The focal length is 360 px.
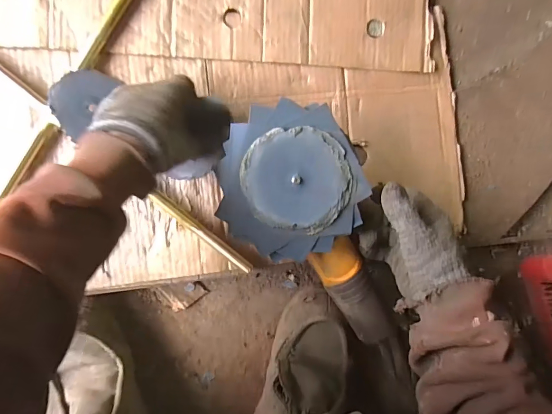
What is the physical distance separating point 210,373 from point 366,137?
0.41m

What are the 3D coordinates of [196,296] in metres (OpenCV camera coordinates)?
(-0.113, 0.127, 0.519)

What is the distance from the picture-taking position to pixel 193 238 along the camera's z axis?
47.9 centimetres

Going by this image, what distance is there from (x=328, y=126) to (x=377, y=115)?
13.8 cm

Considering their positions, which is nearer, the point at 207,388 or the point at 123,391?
the point at 123,391

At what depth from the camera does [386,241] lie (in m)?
0.46

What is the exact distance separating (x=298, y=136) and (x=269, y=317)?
0.940 feet

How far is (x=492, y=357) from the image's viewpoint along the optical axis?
0.33m

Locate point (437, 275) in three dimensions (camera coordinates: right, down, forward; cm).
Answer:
(16.2, 6.9, 36.6)

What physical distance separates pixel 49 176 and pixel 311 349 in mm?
381

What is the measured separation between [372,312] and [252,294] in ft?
0.57

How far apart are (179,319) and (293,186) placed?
0.906 ft

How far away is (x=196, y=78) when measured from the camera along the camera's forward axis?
1.537ft

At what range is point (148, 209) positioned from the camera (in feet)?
1.54

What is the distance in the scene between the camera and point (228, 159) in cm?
39.2

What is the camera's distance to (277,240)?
40.6 centimetres

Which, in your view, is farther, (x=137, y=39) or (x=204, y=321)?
(x=204, y=321)

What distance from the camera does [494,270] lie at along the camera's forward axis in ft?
1.81

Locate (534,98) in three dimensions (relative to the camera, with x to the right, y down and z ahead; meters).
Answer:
(0.370, -0.156, 0.519)

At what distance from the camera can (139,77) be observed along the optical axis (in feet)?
1.51

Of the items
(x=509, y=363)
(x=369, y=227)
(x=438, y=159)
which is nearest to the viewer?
(x=509, y=363)

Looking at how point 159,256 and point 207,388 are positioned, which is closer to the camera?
point 159,256

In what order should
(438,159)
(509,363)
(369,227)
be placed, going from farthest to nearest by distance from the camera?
1. (438,159)
2. (369,227)
3. (509,363)
